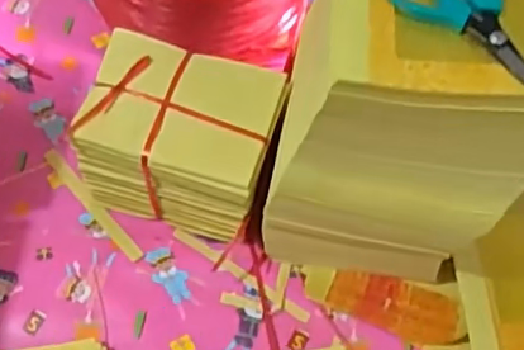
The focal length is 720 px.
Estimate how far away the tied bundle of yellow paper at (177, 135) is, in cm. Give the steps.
Edges: (80, 105), (263, 161)
Real span ≈ 18.0 cm
Apparent span = √((263 − 80)² + (161 − 105)²) = 191 px
Distance = focal length × real span / apparent span = 720 × 18.0 / 191 = 67.9 cm
